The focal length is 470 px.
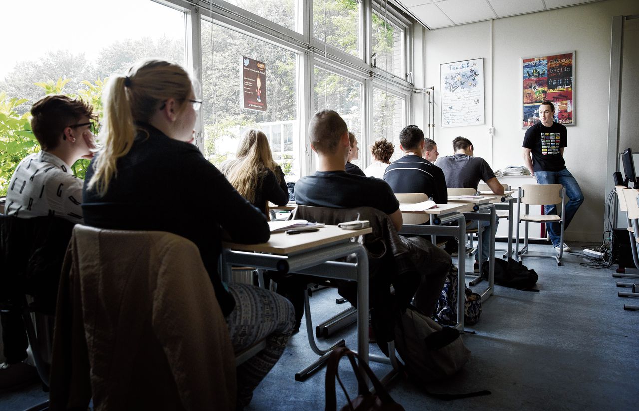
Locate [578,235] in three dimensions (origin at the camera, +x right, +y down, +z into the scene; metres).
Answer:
(3.28, 0.38, 5.96)

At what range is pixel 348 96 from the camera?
538 cm

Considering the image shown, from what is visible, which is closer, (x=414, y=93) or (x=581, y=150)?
(x=581, y=150)

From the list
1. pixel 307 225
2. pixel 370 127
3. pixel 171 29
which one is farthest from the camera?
pixel 370 127

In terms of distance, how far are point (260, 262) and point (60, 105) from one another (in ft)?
3.15

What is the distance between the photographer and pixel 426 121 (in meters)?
6.96

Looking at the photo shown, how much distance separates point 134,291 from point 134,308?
1.6 inches

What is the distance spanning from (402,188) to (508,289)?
119 centimetres

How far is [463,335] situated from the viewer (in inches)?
101

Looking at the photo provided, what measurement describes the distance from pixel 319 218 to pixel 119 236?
913 mm

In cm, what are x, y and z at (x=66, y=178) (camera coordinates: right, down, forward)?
(-84, -9, 157)

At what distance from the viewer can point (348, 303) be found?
10.8 ft

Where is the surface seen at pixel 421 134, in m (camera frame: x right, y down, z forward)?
(0.72, -0.50, 3.30)

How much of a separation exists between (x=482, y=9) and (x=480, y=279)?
392 centimetres

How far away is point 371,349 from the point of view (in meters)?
2.35

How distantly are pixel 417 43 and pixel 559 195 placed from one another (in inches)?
131

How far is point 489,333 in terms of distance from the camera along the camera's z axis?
2576 mm

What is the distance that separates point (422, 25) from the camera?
682 centimetres

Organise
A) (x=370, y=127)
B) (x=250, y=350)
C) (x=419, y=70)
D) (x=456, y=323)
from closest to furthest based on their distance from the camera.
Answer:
(x=250, y=350) < (x=456, y=323) < (x=370, y=127) < (x=419, y=70)

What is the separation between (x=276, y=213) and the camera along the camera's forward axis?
11.7ft

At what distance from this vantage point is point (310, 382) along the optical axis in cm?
201

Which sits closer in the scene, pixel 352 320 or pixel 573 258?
pixel 352 320

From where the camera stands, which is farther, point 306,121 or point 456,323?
point 306,121
